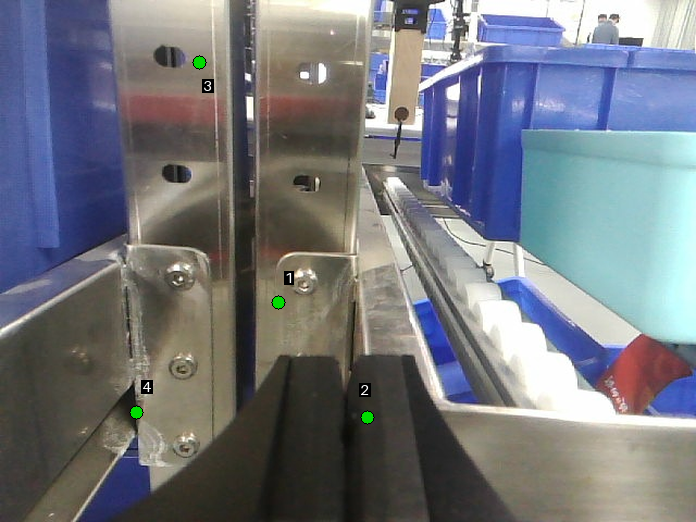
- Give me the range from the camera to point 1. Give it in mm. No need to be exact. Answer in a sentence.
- The depth of point 1 is 258mm.
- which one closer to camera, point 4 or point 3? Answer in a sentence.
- When point 4 and point 3 are compared by distance to the camera, the closer is point 3.
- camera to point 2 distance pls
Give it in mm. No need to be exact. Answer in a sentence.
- Judging by eye, point 2 is 87mm from the camera.
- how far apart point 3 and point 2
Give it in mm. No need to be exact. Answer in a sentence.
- A string stretched from point 3 to point 2 would measure 170mm.
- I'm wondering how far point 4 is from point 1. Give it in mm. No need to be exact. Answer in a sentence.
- A straight line from point 1 to point 4 would be 98mm long.
